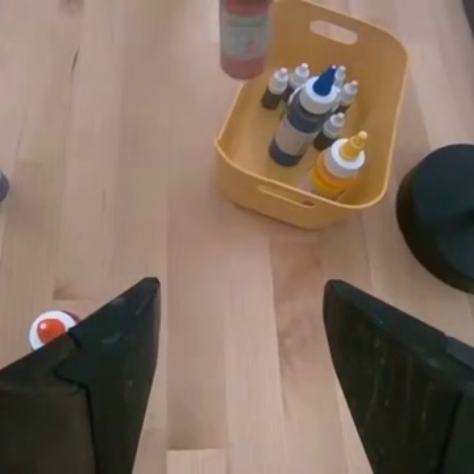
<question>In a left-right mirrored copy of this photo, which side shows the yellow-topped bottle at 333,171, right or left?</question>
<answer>left</answer>
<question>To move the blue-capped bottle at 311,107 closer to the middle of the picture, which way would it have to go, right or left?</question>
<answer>left</answer>
